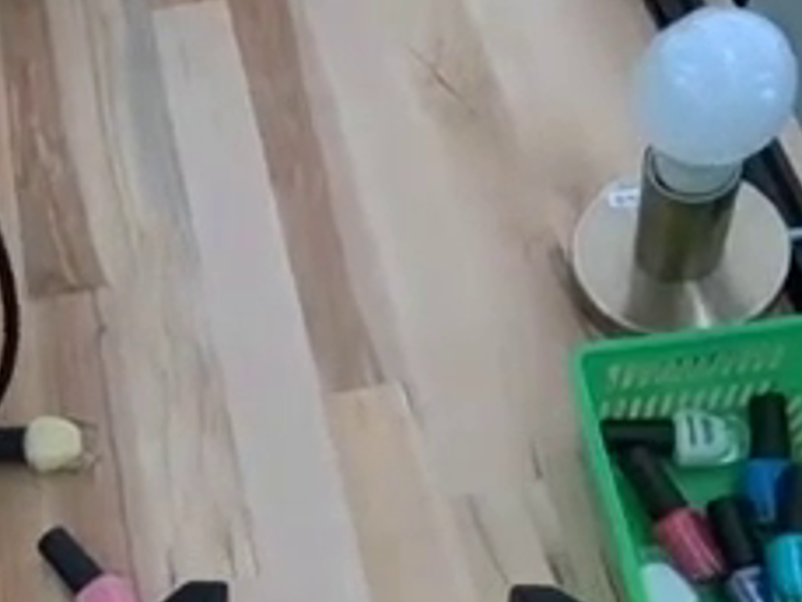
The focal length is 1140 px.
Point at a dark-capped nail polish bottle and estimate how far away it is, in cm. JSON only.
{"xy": [674, 523], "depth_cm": 47.1}
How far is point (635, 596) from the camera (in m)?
0.437
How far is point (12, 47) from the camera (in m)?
0.655
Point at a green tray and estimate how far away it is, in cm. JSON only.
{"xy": [653, 376], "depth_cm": 48.2}
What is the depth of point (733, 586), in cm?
45.9
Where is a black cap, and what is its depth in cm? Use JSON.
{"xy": [768, 407], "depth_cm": 49.5}
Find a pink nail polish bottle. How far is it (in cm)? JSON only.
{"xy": [99, 586], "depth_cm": 48.7}
